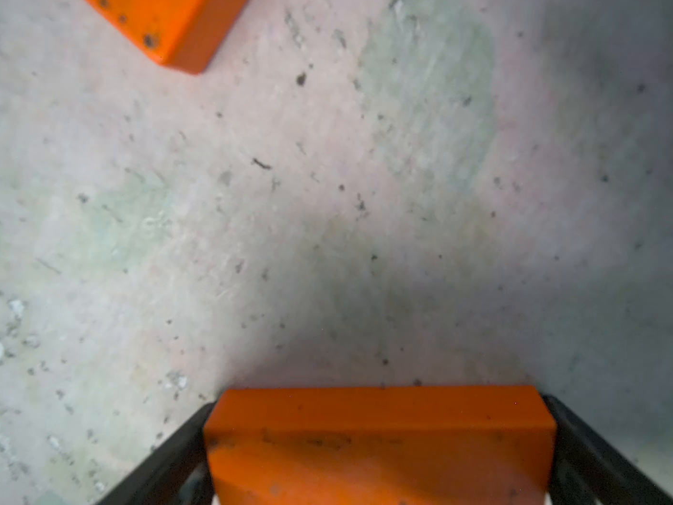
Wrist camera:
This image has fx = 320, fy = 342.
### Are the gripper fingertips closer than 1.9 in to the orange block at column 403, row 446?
yep

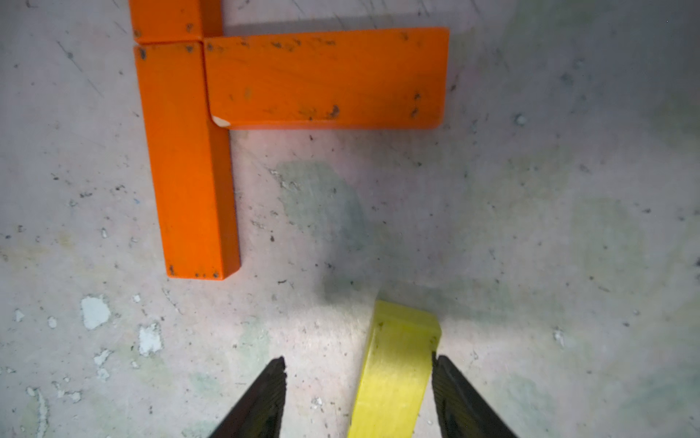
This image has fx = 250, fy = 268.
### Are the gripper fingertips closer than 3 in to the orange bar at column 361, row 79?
nope

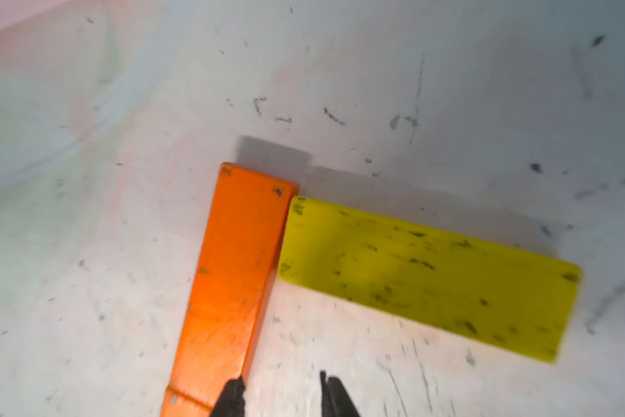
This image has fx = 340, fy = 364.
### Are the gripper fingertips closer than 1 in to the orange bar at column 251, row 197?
nope

